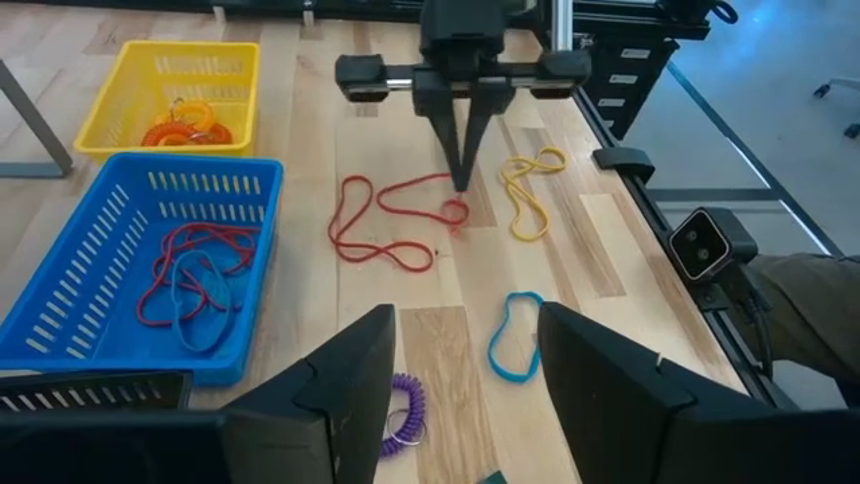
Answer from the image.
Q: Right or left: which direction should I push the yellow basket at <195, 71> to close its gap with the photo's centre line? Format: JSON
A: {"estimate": "right"}
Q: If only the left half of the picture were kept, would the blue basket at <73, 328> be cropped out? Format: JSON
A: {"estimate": "no"}
